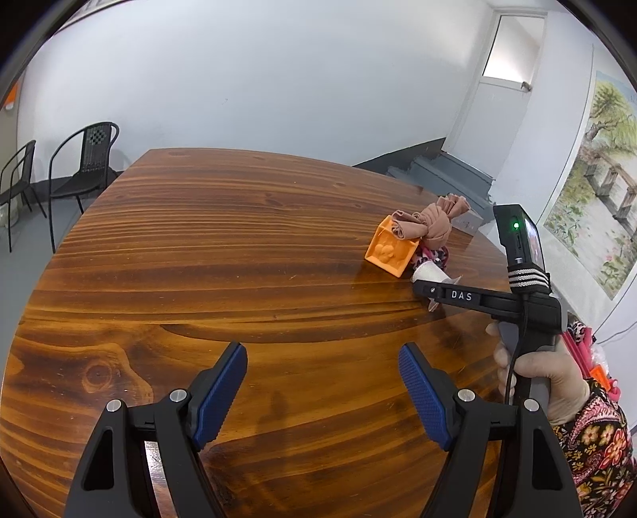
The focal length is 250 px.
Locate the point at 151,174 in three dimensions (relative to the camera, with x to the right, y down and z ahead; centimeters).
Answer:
(-33.7, -21.0, 36.4)

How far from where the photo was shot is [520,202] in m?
1.17

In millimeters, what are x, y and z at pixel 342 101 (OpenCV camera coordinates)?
(149, -1340, 1478)

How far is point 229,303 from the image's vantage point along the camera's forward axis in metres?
0.21

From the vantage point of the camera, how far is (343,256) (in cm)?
31.2

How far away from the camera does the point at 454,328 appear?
265 millimetres

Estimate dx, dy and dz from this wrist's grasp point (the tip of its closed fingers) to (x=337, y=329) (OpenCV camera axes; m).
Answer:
(0.014, 0.009, 0.088)

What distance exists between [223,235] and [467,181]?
2.04 meters

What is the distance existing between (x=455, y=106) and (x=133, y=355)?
257.9cm

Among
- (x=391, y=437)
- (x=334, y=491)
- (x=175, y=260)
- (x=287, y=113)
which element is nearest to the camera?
(x=334, y=491)

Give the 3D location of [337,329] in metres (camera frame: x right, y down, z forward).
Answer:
(0.014, 0.044, 0.219)

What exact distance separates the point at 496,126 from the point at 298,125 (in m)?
1.59

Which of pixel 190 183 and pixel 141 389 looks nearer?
pixel 141 389

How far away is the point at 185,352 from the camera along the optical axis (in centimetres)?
15.8

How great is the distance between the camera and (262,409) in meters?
0.15

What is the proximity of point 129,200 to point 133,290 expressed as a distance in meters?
0.21

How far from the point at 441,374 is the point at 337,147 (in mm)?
1996

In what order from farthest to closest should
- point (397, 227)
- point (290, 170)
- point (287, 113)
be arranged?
point (287, 113), point (290, 170), point (397, 227)

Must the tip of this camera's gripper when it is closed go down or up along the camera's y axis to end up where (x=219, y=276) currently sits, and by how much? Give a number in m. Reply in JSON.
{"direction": "up", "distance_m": 0.038}

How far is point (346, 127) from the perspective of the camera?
1642 mm

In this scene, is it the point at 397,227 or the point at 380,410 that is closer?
the point at 380,410

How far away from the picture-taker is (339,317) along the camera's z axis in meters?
0.23

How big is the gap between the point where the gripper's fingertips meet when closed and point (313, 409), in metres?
0.06

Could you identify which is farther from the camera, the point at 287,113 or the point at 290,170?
the point at 287,113

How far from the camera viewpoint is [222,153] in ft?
1.74

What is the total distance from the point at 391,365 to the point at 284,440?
11.4 cm

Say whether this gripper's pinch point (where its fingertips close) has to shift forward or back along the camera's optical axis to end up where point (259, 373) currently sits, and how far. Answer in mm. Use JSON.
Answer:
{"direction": "forward", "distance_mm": 35}
